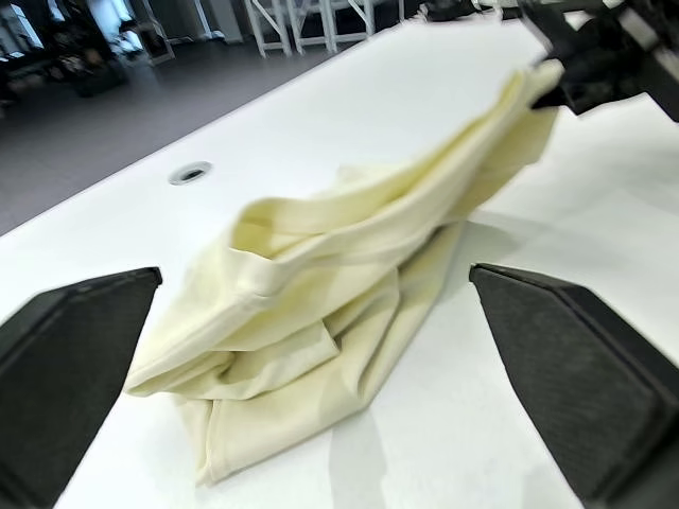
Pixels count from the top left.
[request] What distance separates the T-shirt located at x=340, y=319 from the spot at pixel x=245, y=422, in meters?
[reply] Straight line: 0.079 m.
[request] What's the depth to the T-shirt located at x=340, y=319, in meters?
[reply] The depth is 0.206 m.
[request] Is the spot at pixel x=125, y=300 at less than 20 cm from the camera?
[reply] Yes
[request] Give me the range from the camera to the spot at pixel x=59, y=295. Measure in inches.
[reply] Approximately 2.5 in.
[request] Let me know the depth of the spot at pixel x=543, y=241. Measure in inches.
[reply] The spot at pixel x=543, y=241 sits about 9.1 in away.
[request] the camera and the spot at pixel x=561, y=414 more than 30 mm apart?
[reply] Yes
